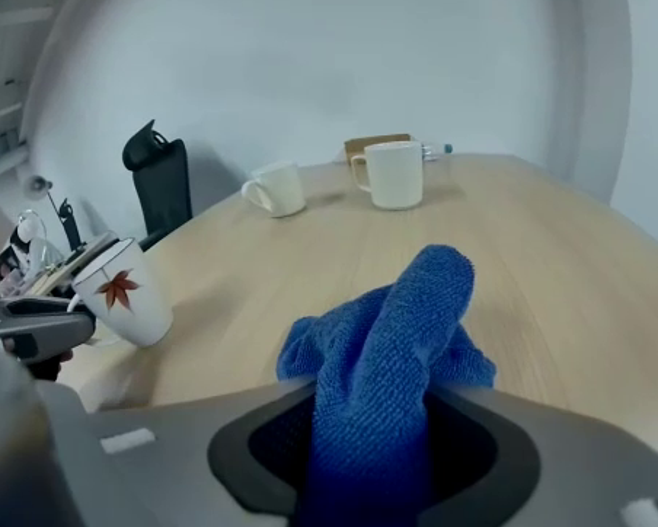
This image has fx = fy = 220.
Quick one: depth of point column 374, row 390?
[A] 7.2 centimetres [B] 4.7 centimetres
A
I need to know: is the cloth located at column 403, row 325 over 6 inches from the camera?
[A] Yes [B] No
B
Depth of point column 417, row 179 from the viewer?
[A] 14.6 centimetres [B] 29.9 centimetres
B
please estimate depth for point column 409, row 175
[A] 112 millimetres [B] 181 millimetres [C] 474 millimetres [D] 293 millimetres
D
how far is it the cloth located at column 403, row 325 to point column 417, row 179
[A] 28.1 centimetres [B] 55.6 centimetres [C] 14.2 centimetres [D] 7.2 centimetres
A
